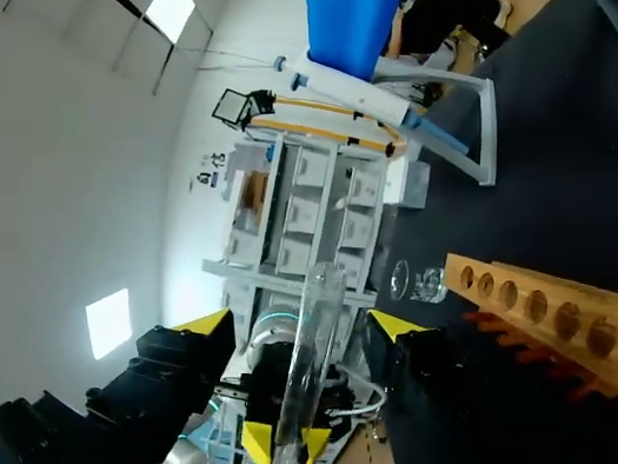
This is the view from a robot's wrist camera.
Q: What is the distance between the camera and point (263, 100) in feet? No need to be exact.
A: approx. 6 feet
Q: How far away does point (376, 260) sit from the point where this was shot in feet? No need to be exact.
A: approx. 7 feet
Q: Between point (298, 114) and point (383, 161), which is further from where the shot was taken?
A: point (298, 114)
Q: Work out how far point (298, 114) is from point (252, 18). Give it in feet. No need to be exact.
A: approx. 5 feet
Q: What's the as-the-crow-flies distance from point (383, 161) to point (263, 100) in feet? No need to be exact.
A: approx. 4 feet
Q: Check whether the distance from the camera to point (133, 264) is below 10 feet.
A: yes
